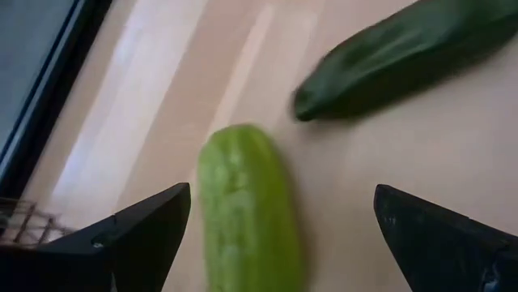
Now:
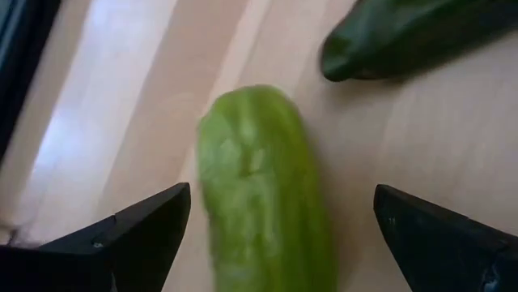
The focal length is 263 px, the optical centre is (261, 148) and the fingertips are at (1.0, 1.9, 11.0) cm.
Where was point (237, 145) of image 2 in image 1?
[227, 170]
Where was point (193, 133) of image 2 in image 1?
[195, 156]
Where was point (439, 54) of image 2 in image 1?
[382, 102]
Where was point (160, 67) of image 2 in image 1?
[171, 102]
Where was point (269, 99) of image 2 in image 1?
[252, 134]
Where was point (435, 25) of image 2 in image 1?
[372, 83]
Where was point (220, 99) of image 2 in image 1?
[215, 133]
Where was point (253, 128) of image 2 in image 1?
[240, 155]
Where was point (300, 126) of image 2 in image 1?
[275, 155]
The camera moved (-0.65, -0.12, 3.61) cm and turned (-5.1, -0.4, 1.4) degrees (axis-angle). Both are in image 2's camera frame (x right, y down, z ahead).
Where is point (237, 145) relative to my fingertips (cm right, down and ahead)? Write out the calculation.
In image 1: (227, 170)
Lens distortion: small
Corrected for the turn = (227, 170) rotated by (5.1, 0.4, -1.4) degrees = (229, 147)
Shift in x = 229 - 237 = -8 px, too small to triangulate
Estimated depth ≈ 10.2 cm
Right of the camera = (x - centre x) × depth / focal length = (237 - 261) × 10.2 / 263 = -0.9 cm
Down from the camera = (y - centre y) × depth / focal length = (145 - 148) × 10.2 / 263 = -0.1 cm
Offset = (right, down, depth) - fingertips = (-0.9, -0.1, 10.2) - (1.0, 1.9, 11.0) = (-1.9, -2.0, -0.8) cm
Between the fingers? no
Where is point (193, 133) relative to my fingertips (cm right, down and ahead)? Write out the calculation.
In image 1: (195, 156)
Lens distortion: small
Corrected for the turn = (195, 156) rotated by (5.1, 0.4, -1.4) degrees = (197, 134)
Shift in x = 197 - 193 = 4 px, too small to triangulate
Estimated depth ≈ 15.5 cm
Right of the camera = (x - centre x) × depth / focal length = (193 - 261) × 15.5 / 263 = -4.0 cm
Down from the camera = (y - centre y) × depth / focal length = (133 - 148) × 15.5 / 263 = -0.9 cm
Offset = (right, down, depth) - fingertips = (-4.0, -0.9, 15.5) - (1.0, 1.9, 11.0) = (-5.0, -2.8, 4.5) cm
Between the fingers? no
